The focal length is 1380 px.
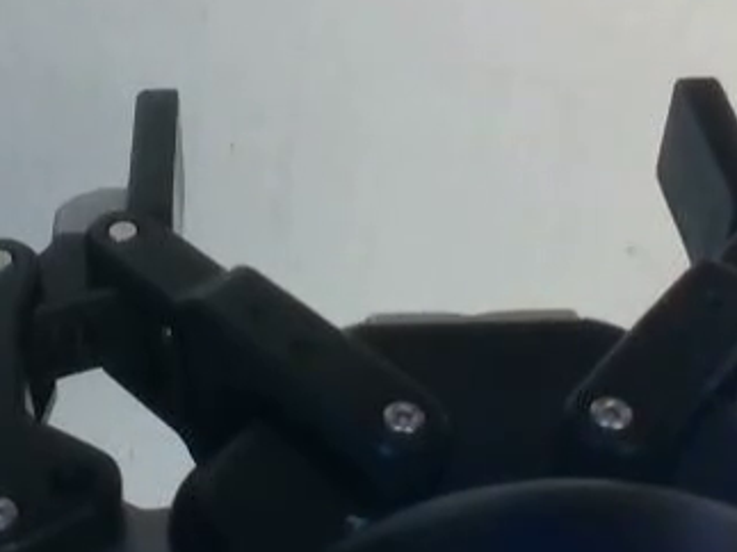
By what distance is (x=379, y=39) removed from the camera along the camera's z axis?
534 mm

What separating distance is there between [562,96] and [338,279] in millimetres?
127

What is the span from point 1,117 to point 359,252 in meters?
0.161

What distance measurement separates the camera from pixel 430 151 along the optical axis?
567 mm

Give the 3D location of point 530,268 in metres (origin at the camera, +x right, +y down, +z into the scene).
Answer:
(0.070, -0.003, 0.608)

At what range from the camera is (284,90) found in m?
0.547

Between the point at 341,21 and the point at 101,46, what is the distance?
3.67 inches

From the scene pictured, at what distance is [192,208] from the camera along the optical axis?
583 millimetres

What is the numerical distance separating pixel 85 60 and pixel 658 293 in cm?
26.6

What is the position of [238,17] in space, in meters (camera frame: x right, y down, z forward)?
(-0.049, -0.098, 0.526)

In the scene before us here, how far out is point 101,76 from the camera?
541 millimetres

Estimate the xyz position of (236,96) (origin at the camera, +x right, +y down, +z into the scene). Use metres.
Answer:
(-0.052, -0.071, 0.549)

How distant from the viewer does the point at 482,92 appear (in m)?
0.550

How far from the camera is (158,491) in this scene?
0.694 meters

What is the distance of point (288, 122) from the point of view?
557 millimetres

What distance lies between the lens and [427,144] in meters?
0.566

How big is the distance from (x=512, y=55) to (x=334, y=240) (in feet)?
0.370

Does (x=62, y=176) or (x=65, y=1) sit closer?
(x=65, y=1)
